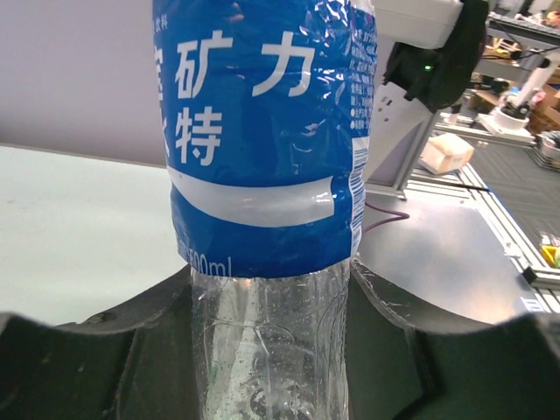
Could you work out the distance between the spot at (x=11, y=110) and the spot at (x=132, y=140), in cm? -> 26.3cm
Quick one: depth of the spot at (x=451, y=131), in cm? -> 119.9cm
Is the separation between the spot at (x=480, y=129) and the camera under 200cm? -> yes
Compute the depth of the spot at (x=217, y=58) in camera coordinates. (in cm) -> 7.4cm
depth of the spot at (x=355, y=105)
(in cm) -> 8.6cm
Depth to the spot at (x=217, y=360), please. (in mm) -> 101mm
